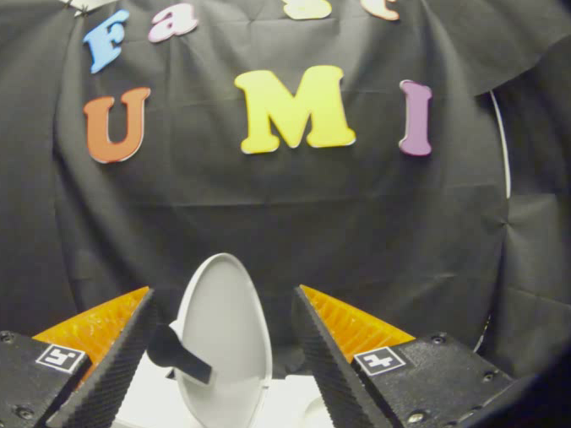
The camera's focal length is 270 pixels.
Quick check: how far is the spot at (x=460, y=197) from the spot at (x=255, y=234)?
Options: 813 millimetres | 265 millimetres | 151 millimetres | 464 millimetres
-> 813 millimetres
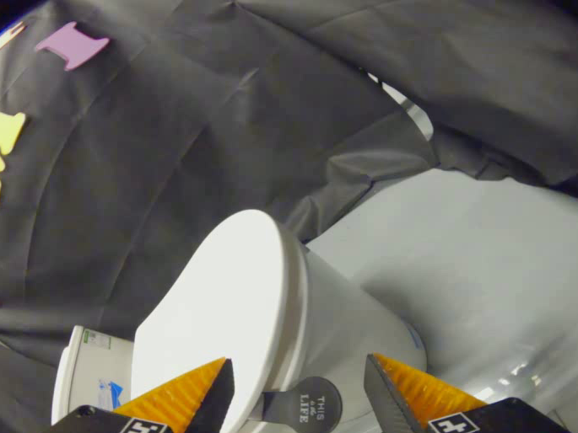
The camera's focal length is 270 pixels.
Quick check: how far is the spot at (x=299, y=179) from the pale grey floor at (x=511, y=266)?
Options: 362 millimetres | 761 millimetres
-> 761 millimetres
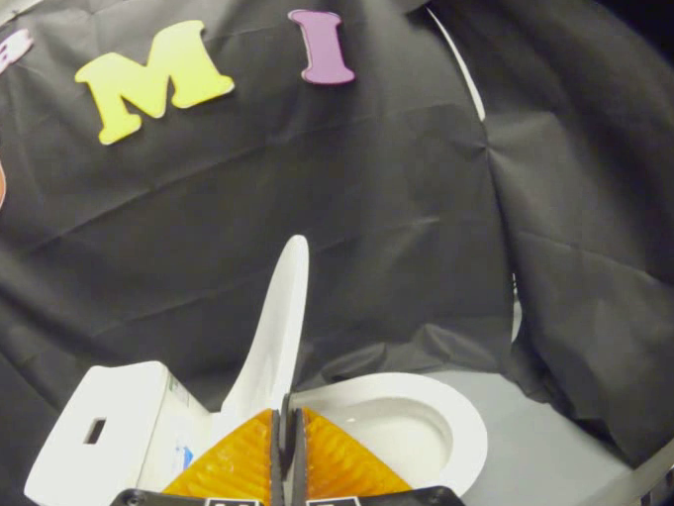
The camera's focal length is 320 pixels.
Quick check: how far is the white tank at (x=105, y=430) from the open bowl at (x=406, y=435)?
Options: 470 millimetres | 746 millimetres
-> 470 millimetres
